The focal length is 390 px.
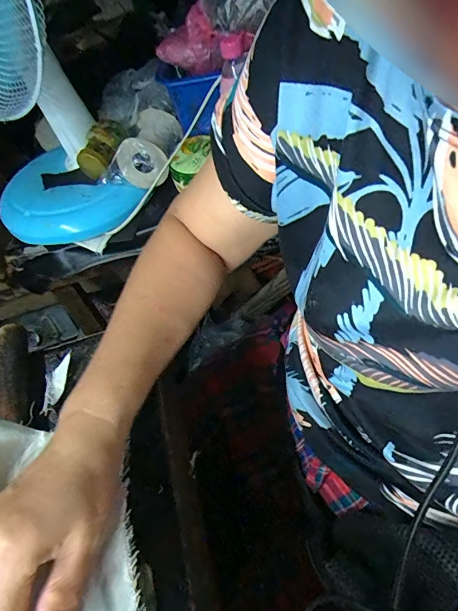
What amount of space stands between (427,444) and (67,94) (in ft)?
2.301

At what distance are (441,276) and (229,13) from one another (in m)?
0.554

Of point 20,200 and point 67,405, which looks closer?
point 67,405

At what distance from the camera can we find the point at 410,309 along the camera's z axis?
0.679ft

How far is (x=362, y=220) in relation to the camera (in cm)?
21.6

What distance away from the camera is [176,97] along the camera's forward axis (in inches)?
25.40

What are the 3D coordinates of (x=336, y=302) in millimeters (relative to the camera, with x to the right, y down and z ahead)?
(69, -2, 246)

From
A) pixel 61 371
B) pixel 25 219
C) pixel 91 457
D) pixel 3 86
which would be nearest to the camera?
pixel 91 457

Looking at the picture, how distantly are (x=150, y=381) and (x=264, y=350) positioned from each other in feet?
0.804

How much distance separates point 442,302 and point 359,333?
0.193ft

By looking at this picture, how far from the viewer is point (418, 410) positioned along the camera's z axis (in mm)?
256

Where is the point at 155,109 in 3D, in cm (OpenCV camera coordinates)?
(-13.0, -34.9, 68.9)

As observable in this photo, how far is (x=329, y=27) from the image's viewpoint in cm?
18.5

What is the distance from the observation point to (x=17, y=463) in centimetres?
29.5

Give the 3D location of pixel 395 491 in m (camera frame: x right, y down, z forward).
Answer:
(0.125, 0.139, 0.290)

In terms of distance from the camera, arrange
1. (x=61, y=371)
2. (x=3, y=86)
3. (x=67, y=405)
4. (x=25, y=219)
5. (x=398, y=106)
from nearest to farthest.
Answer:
(x=398, y=106) < (x=67, y=405) < (x=61, y=371) < (x=3, y=86) < (x=25, y=219)

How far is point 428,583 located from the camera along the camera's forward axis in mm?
265

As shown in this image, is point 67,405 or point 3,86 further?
point 3,86

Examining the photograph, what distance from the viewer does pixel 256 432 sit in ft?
1.651

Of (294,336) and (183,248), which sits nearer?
(183,248)

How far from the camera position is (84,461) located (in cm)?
24.0

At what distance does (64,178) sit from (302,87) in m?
0.639

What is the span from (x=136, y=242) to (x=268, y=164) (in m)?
0.463
